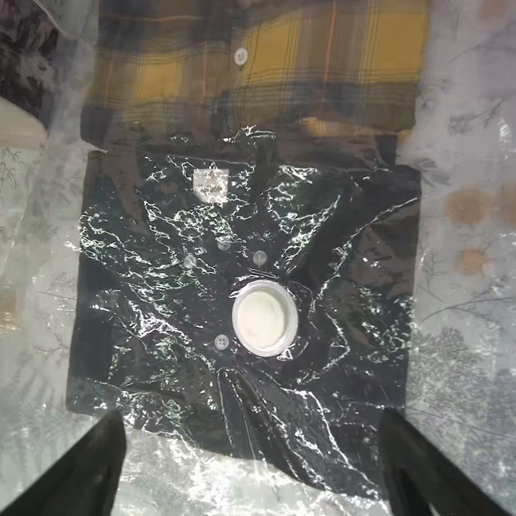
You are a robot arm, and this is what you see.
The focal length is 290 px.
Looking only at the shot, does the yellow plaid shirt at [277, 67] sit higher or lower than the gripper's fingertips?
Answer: The yellow plaid shirt at [277, 67] is higher in the shot.
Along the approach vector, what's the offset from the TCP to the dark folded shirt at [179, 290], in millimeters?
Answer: That'd be 134 millimeters.
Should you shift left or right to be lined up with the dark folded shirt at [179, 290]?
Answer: Hmm, left.
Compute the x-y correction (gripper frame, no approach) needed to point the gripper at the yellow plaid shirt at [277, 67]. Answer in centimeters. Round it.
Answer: It's 2 centimeters right and 11 centimeters up in the gripper's frame.
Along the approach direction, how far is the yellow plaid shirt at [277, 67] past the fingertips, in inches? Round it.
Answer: Estimated 8 inches.
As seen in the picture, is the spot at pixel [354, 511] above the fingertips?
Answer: No.
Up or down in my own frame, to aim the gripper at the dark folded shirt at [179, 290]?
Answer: To aim directly at the dark folded shirt at [179, 290], the end effector must shift, in its own frame, down.
